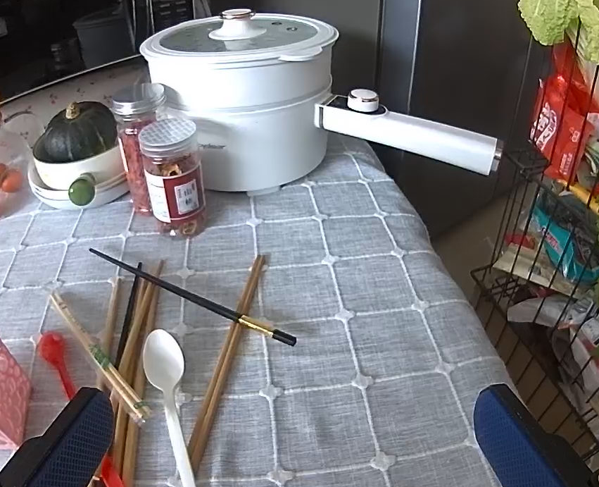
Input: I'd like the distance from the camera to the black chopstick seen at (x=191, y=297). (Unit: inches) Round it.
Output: Roughly 15 inches.
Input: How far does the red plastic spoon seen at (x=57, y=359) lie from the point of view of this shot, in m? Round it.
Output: Roughly 0.33 meters.
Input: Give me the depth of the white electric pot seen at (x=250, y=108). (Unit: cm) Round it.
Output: Roughly 44 centimeters.
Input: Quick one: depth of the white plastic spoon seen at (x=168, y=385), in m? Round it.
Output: Roughly 0.32 meters.
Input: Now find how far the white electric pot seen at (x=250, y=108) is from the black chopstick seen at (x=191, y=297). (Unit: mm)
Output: Roughly 201 millimeters.
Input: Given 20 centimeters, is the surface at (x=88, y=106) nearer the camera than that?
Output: Nope.
